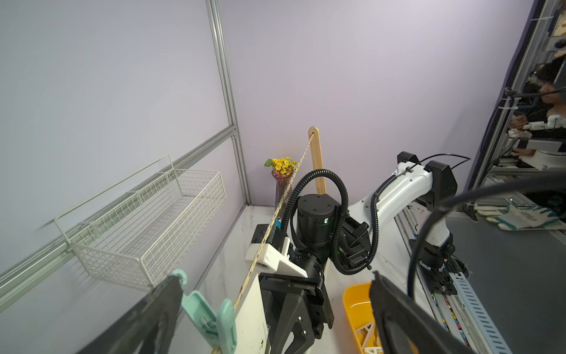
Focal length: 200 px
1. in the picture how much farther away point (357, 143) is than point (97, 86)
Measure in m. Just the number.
0.466
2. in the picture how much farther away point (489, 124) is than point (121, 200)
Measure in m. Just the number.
0.290
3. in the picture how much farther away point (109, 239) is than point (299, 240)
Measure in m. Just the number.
0.078
